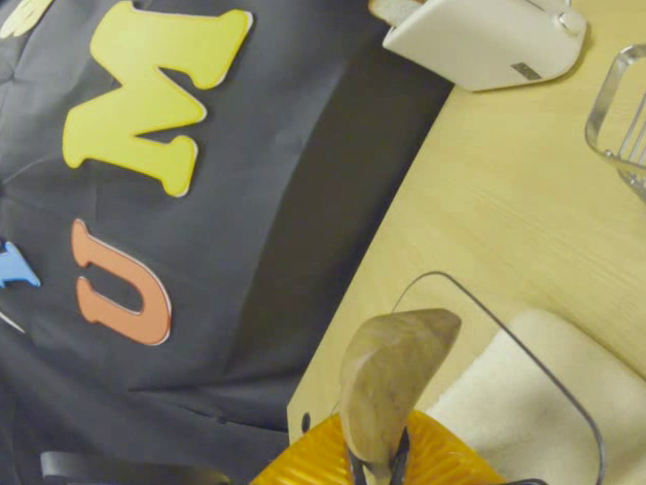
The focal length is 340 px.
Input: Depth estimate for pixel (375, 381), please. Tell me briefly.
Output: Pixel (375, 381) appears at a camera distance of 8.9 centimeters.
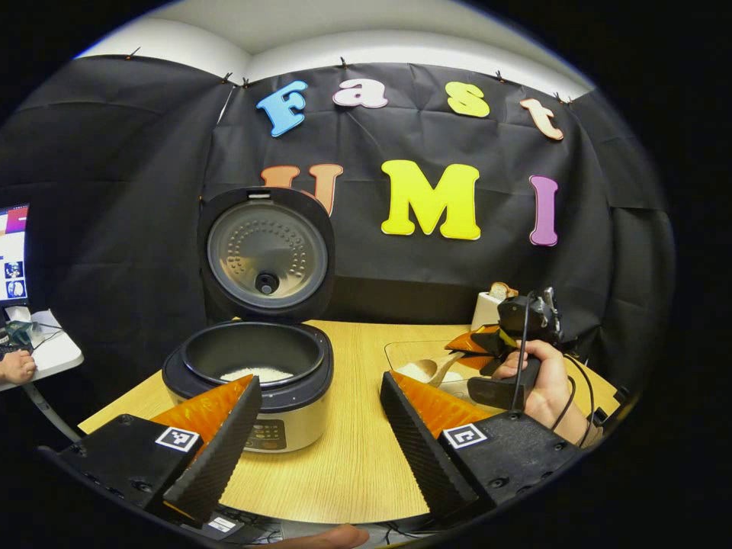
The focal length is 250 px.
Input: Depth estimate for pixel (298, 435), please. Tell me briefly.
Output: Pixel (298, 435) appears at a camera distance of 19.2 centimeters.
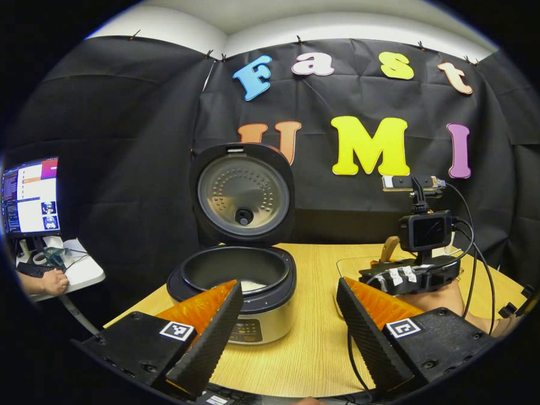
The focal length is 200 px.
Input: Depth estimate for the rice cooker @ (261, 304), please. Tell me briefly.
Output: The rice cooker @ (261, 304) appears at a camera distance of 20.5 centimeters.
